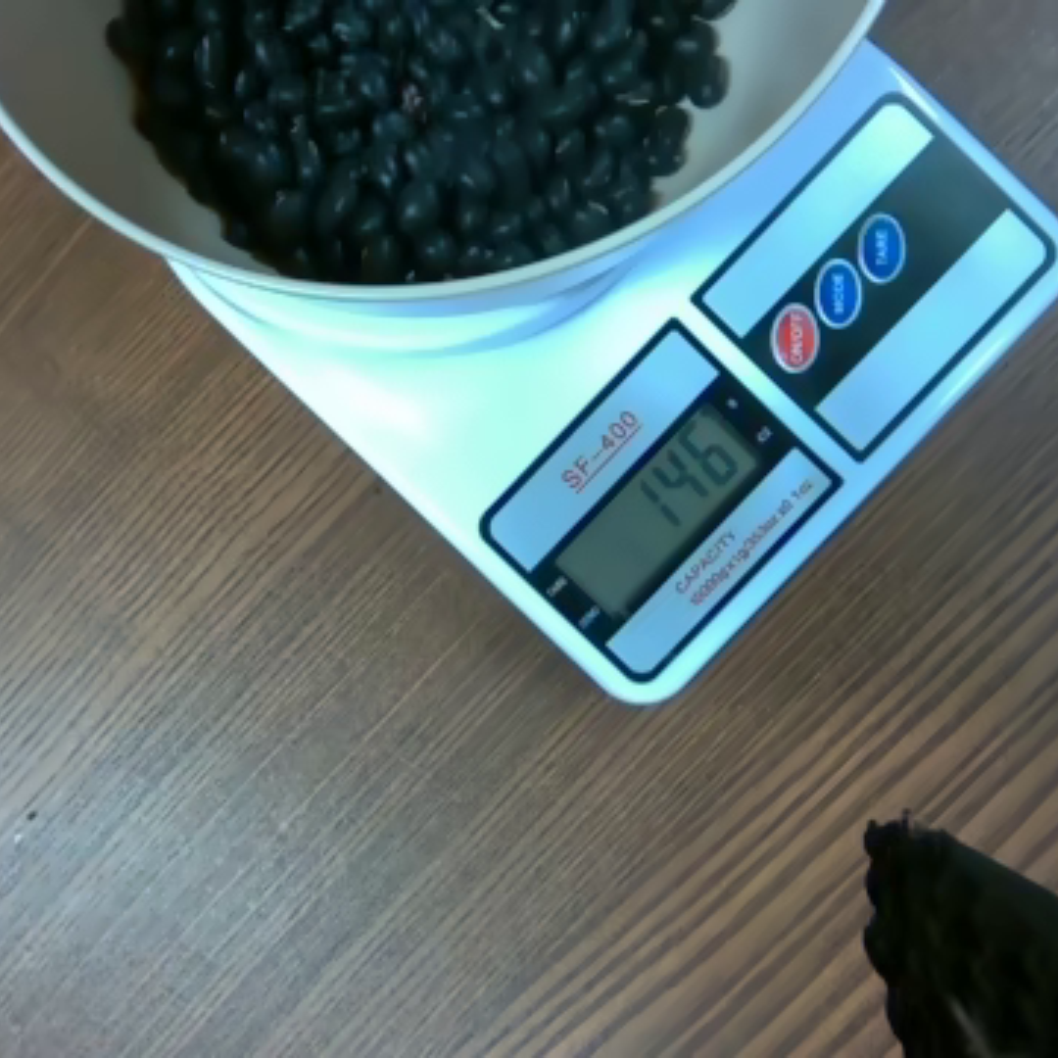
Query: Which half of the picture (right or left) would you mask so that the part of the white bowl at (42, 69) stays visible?
Result: right
Query: If the robot shifts sideways to the camera's left, does it go away from or toward the white bowl at (42, 69)?
Result: toward
